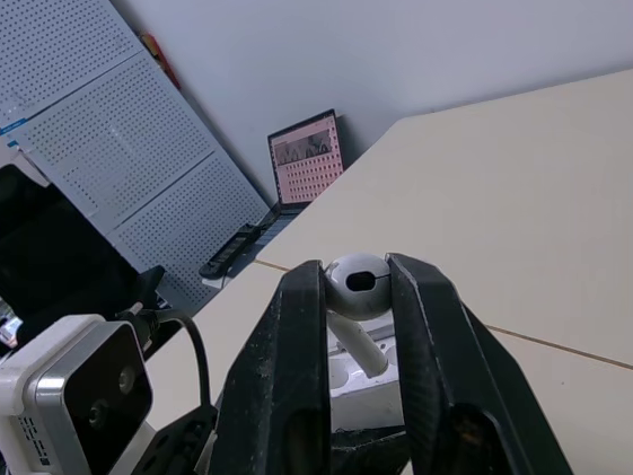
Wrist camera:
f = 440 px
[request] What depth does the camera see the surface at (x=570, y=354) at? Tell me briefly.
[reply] The distance between the lens and the surface at (x=570, y=354) is 281 millimeters.
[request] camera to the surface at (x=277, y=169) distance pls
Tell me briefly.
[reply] From the lens, the surface at (x=277, y=169) is about 1227 millimeters away.
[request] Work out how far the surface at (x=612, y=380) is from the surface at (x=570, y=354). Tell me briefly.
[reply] From the surface at (x=612, y=380) to the surface at (x=570, y=354) it is 30 millimeters.
